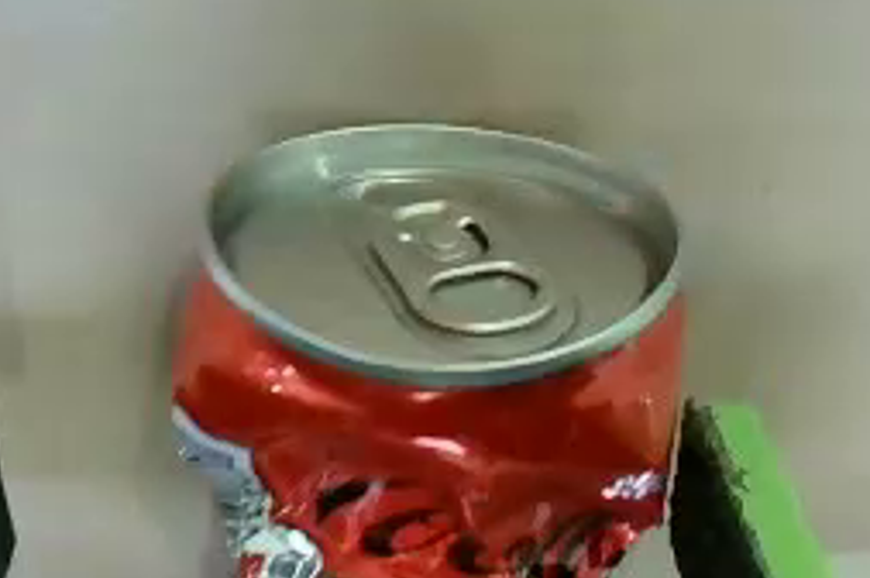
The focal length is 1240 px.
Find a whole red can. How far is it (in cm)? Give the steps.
Position in the image: (435, 314)
Endpoints: (211, 478), (661, 500)
Size in pixels = √((661 − 211)² + (500 − 478)²) = 451 px
Real size ≈ 4.9 cm
Distance = focal length × real size / size in pixels = 1240 × 4.9 / 451 = 13.5 cm
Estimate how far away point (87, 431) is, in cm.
16.6
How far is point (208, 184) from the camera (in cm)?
15.5
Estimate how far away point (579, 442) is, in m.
0.121
